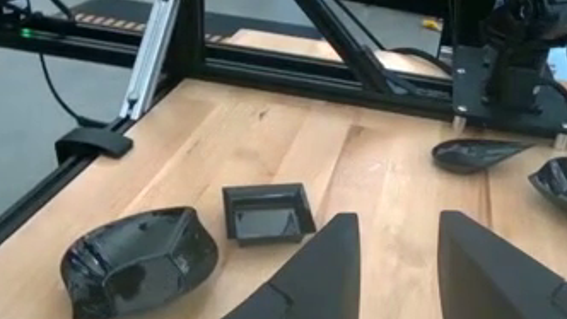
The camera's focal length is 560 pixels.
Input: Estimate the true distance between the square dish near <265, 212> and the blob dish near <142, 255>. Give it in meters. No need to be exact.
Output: 0.10m
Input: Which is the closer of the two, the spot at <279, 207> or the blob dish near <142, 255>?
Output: the blob dish near <142, 255>
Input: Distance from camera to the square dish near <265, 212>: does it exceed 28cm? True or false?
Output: true
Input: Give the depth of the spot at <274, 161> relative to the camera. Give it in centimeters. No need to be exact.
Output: 50cm
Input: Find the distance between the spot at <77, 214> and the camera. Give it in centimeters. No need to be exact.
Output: 42cm
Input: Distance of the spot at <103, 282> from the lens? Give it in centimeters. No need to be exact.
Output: 33cm
